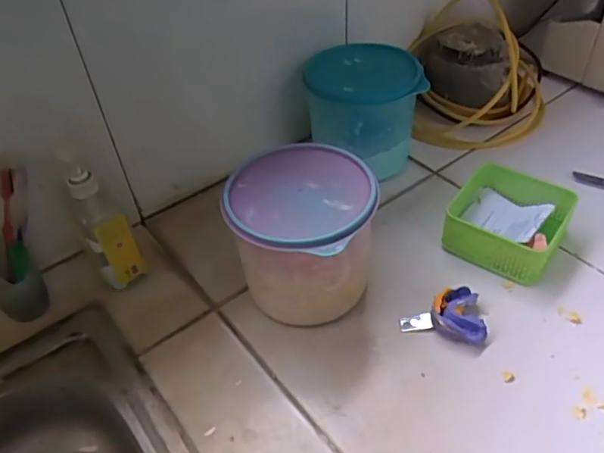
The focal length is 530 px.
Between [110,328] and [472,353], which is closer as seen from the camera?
[472,353]

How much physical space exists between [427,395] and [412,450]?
0.061 m

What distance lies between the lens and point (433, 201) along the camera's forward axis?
77.1 centimetres

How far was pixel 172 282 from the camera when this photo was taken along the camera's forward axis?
2.235 feet

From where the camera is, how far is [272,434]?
533 millimetres

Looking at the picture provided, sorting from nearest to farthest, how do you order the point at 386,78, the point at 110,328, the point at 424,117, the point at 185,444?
the point at 185,444
the point at 110,328
the point at 386,78
the point at 424,117

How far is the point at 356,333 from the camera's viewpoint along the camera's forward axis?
0.617 m

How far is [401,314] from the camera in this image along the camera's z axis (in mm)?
632

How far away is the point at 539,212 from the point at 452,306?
0.192 metres

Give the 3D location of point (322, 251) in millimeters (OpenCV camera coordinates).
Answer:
(20, 24, 515)

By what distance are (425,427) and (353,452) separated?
78 mm

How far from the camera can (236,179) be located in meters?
0.594

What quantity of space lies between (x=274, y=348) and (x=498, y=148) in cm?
49.8

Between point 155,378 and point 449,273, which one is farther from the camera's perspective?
point 449,273

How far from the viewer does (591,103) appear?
923mm

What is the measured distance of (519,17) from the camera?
3.677 feet

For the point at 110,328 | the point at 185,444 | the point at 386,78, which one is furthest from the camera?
the point at 386,78

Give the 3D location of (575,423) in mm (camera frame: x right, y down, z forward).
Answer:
(272, 196, 525)

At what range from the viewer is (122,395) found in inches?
23.09

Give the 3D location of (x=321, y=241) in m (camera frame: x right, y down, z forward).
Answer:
(0.019, 0.015, 0.519)

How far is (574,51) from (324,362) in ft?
2.360

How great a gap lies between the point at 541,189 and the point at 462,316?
227 millimetres

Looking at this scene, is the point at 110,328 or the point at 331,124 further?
the point at 331,124
